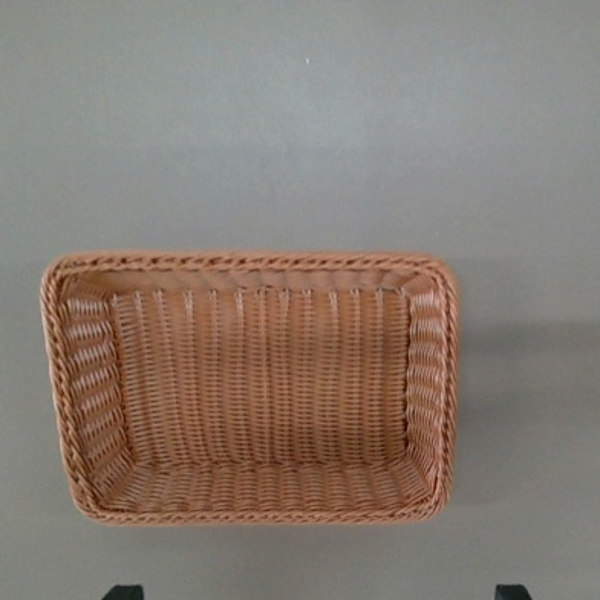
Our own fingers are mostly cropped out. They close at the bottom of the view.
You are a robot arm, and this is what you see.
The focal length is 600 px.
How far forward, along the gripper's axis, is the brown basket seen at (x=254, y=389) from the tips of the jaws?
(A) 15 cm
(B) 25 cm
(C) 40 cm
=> C
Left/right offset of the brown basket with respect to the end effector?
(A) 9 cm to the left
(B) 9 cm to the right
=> A
